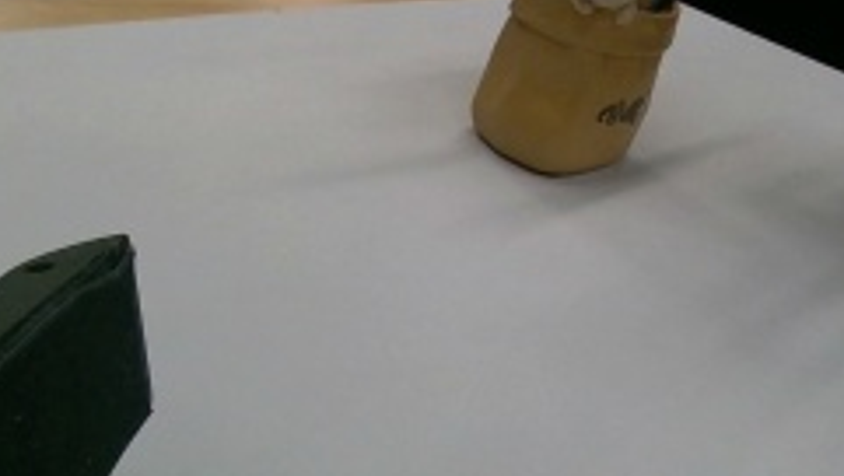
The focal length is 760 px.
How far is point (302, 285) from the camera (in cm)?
24.6
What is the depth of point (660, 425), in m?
0.23
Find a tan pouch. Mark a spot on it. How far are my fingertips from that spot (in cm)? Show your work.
Where the fingertips would meet: at (508, 262), depth ≈ 11.2 cm
Tan pouch: at (562, 96), depth ≈ 32.6 cm
Ahead = object depth − fingertip depth = 32.6 − 11.2 = 21.4 cm
Right of the fingertips ≈ 4.2 cm
Down from the fingertips ≈ -6.7 cm
Straight-line distance = √(ahead² + right² + down²) = √(21.4² + 4.2² + (-6.7)²) = 22.8 cm
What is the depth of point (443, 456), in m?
0.20
